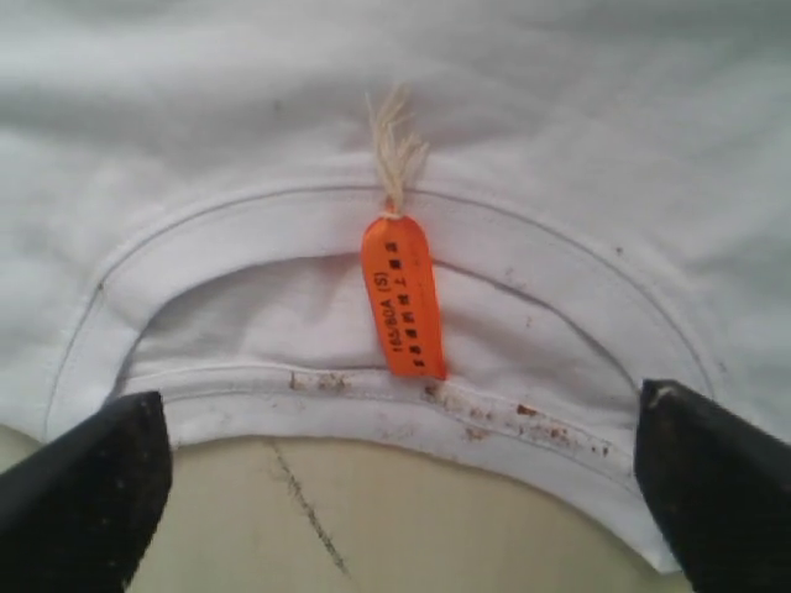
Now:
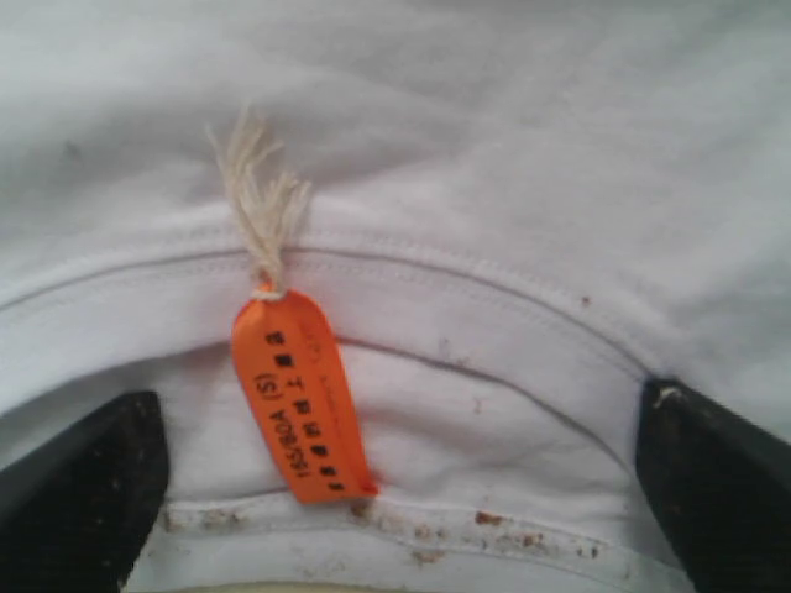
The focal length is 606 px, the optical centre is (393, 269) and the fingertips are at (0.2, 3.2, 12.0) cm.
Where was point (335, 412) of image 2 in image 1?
[425, 309]
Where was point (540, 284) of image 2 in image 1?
[586, 235]
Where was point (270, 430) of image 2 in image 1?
[379, 313]
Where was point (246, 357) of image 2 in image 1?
[370, 258]
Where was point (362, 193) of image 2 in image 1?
[464, 155]
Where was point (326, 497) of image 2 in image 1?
[411, 371]
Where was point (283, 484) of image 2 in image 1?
[379, 362]
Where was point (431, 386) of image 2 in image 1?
[496, 303]
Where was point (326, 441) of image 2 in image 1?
[417, 328]
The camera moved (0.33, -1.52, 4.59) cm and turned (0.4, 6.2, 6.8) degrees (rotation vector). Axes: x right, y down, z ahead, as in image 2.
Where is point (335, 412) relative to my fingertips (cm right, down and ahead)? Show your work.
Match in image 1: (425, 309)
Lens distortion: small
Without the rotation = (425, 309) rotated by (-0.4, -6.2, -6.8) degrees = (364, 313)
Shift in y = 313 - 412 = -99 px
Pixels from centre = 313 - 269 = 44 px
Depth = (focal length * move down - pixels from centre * move ahead) / shift = (606 * (-1.52) - 44 * 4.59) / (-99) = (-921.12 - 201.96) / (-99) = -1123.08 / (-99) = 11.3 cm
Right of the camera = (x - centre x) * depth / focal length = (335 - 393) * 11.3 / 606 = -1.1 cm
Down from the camera = (y - centre y) * depth / focal length = (412 - 269) * 11.3 / 606 = 2.7 cm
Offset = (right, down, depth) - fingertips = (-1.1, 2.7, 11.3) - (0.2, 3.2, 12.0) = (-1.3, -0.5, -0.7) cm
Between the fingers? yes
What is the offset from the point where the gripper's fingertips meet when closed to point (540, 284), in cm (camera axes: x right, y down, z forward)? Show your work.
Match in image 1: (586, 235)
Lens distortion: small
Without the rotation = (586, 235) rotated by (-0.4, -6.2, -6.8) degrees = (511, 222)
Shift in y = 222 - 284 = -62 px
Pixels from centre = 222 - 269 = -47 px
Depth = (focal length * move down - pixels from centre * move ahead) / shift = (606 * (-1.52) - (-47) * 4.59) / (-62) = (-921.12 - (-215.73)) / (-62) = -705.39 / (-62) = 11.4 cm
Right of the camera = (x - centre x) * depth / focal length = (540 - 393) * 11.4 / 606 = 2.8 cm
Down from the camera = (y - centre y) * depth / focal length = (284 - 269) * 11.4 / 606 = 0.3 cm
Offset = (right, down, depth) - fingertips = (2.8, 0.3, 11.4) - (0.2, 3.2, 12.0) = (2.6, -2.9, -0.6) cm
Between the fingers? no
